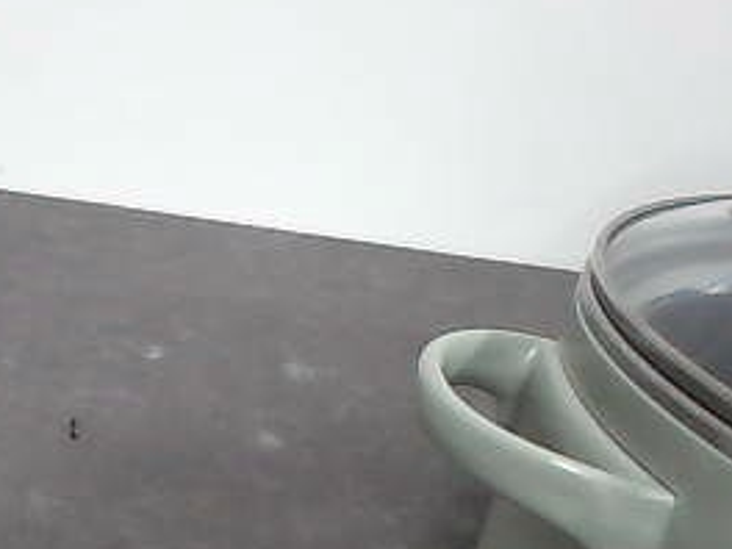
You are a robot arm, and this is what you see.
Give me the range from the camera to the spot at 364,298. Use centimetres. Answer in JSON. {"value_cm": 67.8}
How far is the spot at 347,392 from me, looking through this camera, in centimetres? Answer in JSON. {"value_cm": 55.5}
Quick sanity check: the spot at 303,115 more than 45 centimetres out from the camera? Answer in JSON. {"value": true}
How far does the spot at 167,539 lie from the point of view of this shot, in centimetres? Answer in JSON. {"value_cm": 40.9}
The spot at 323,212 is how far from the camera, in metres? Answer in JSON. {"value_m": 0.755}
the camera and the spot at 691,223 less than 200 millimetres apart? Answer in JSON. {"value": false}
